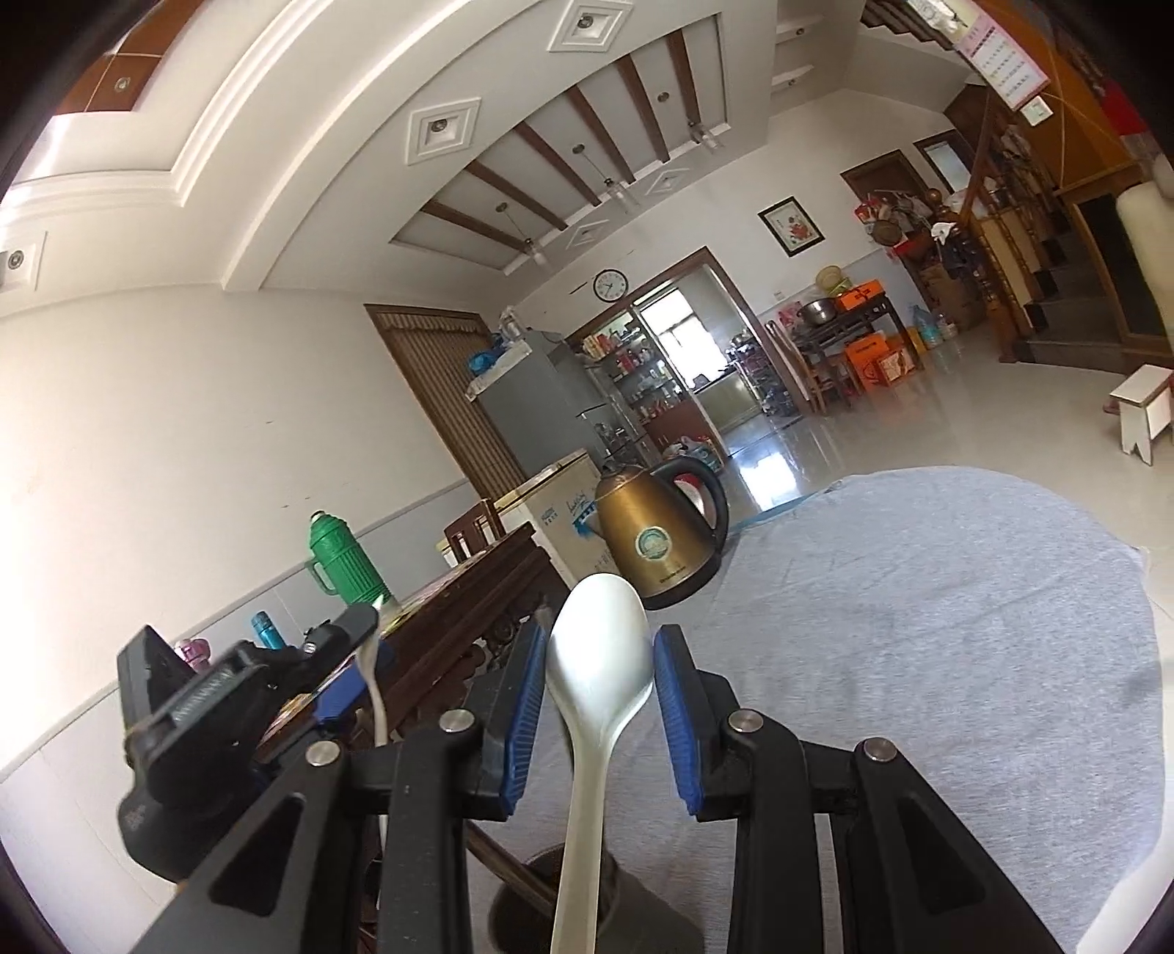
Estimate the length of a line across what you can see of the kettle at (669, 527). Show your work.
Physical span: about 20.5 cm
Edges: (637, 467), (701, 587)
Span in the image = sqrt((701 - 637)^2 + (587 - 467)^2) = 136 px
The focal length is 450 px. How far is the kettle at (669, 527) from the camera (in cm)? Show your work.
Depth = focal length * physical span / span in the image = 450 * 20.5 / 136 = 67.8 cm
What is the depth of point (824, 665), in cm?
34.7
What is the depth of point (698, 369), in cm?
436.9
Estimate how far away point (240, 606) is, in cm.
118.3
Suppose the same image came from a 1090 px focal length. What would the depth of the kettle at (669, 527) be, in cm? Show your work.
Depth = focal length * physical span / span in the image = 1090 * 20.5 / 136 = 164.3 cm
